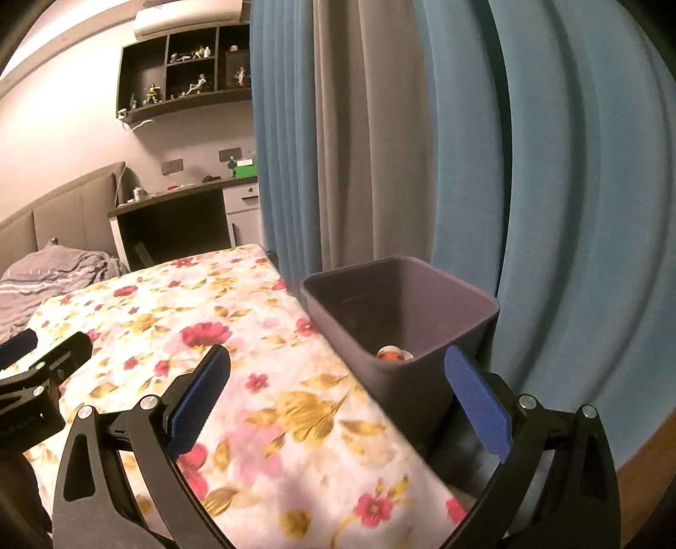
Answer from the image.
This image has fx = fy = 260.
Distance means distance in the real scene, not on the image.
Tell me the distance between the point at (434,239) and the point at (383,422).

32.1 cm

How far off is the point at (191,423) from the point at (395,459)?

18.5 cm

Distance between the point at (188,123) and the point at (200,121) please

10.0 cm

depth of the point at (383,422)

21.9 cm

depth from camera for the point at (200,121)

150.7 cm

